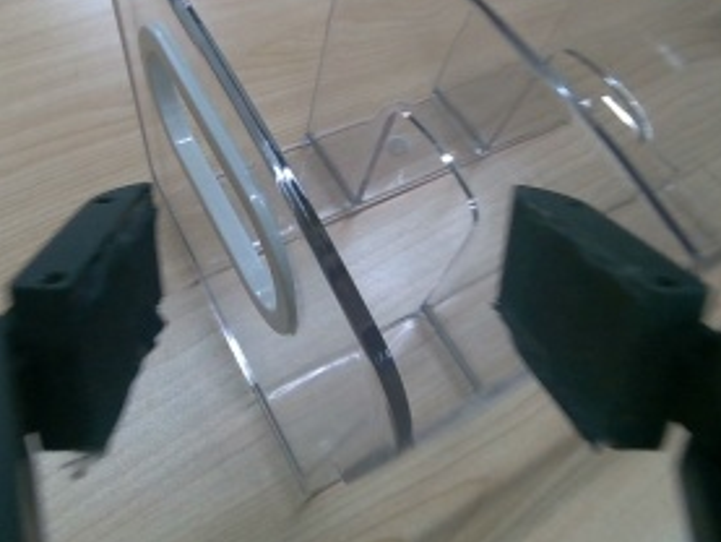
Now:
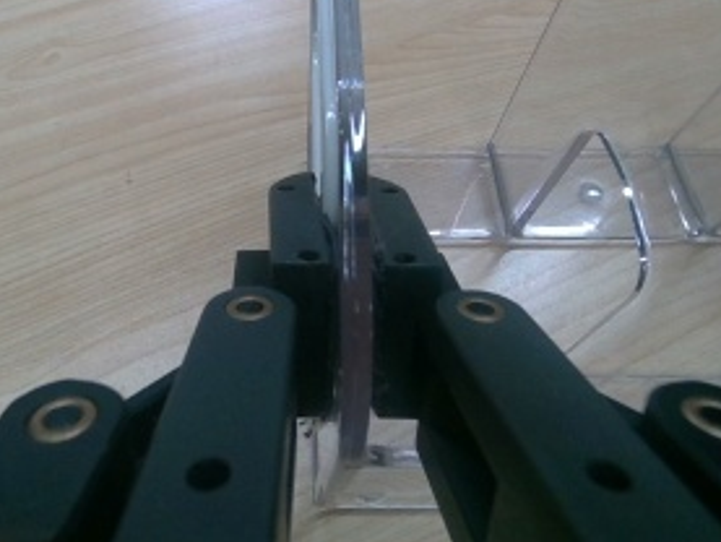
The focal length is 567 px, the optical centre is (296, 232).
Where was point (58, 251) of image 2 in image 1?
out of view
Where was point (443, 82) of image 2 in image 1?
[290, 86]
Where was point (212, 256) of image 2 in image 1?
hidden
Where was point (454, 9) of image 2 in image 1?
[301, 17]
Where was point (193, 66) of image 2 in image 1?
[54, 79]
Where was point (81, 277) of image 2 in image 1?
out of view
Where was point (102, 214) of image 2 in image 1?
out of view
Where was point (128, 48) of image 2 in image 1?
out of view
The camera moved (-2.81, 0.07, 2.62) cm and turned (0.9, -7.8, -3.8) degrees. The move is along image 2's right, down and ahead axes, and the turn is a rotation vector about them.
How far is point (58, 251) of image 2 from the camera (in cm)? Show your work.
Same point in image 1: out of view, so can't triangulate
Depth ≈ 22.5 cm
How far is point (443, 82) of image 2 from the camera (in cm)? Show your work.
Same point in image 1: (290, 86)
Lens distortion: small
With the camera's turn undone = (290, 86) rotated by (-0.9, 7.8, 3.8) degrees = (377, 97)
Disparity in x = 377 − 443 = -66 px
Pixels from centre = 377 − 296 = 81 px
Depth = (focal length × move right − pixels from centre × move ahead) ÷ disparity = (567 × (-2.81) − 81 × 2.62) ÷ (-66) = (-1593.27 − 212.22) ÷ (-66) = -1805.49 ÷ (-66) = 27.4 cm
